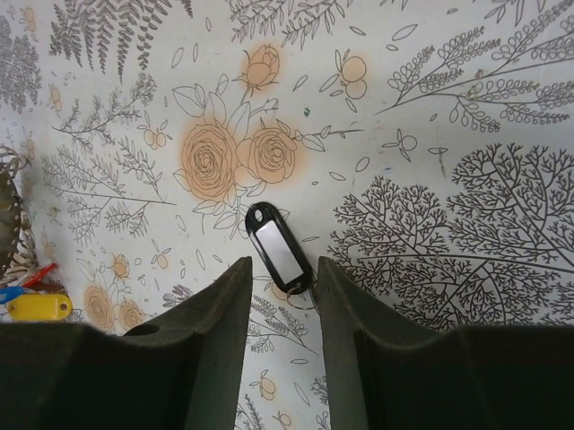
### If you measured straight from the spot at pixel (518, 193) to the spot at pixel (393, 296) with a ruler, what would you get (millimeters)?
61 mm.

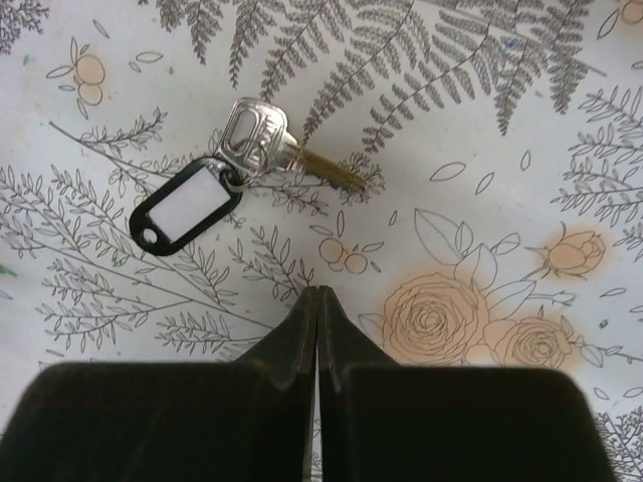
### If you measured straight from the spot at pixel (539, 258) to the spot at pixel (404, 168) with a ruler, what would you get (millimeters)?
60 mm.

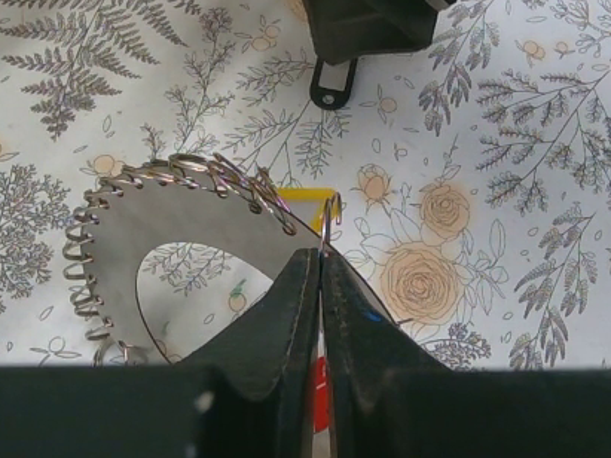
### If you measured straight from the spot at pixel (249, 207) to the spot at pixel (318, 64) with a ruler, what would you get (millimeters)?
174 mm.

